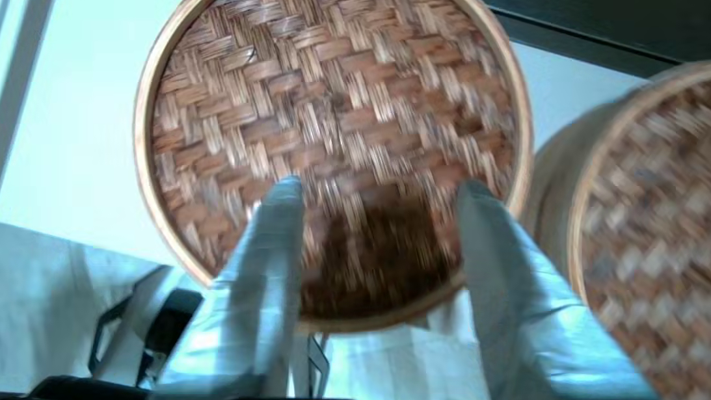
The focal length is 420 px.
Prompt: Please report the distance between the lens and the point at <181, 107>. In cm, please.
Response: 29.6

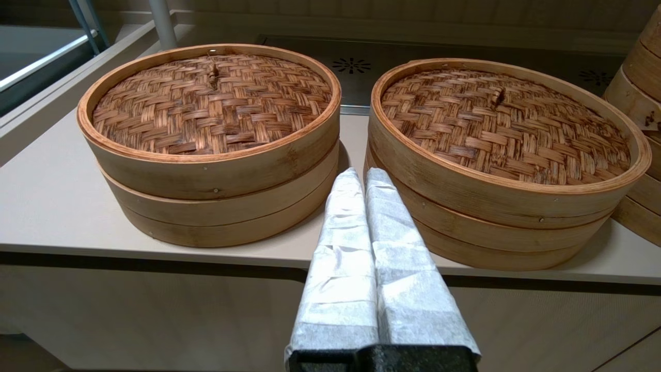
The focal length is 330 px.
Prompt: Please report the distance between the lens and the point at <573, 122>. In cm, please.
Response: 35.9

